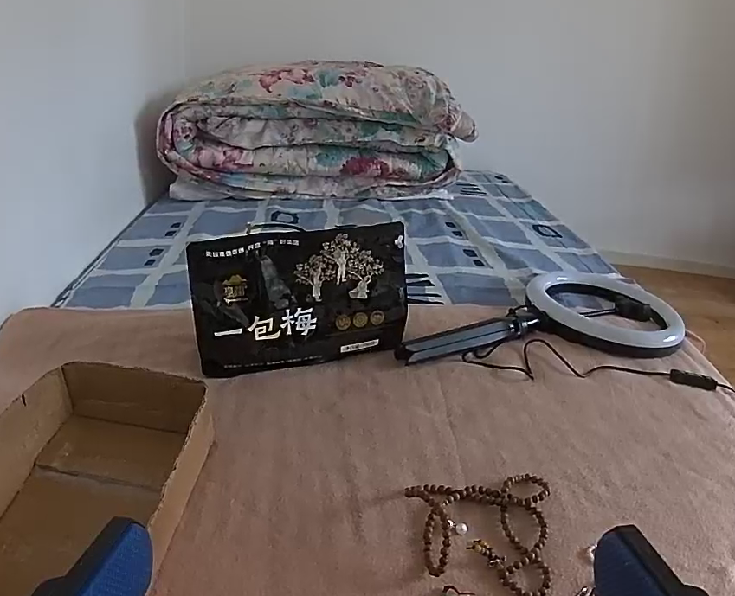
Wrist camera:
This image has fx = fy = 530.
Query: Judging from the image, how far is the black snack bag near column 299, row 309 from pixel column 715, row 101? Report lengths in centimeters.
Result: Around 195.9 cm.
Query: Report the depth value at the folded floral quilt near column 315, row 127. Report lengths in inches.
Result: Around 47.4 in.
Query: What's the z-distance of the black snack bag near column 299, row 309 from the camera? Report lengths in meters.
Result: Around 0.572 m.
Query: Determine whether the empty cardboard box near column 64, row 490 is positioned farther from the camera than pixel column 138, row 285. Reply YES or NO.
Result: NO.
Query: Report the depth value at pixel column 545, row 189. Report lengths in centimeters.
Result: Around 180.5 cm.
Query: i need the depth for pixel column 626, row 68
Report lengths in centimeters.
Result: Around 162.4 cm.
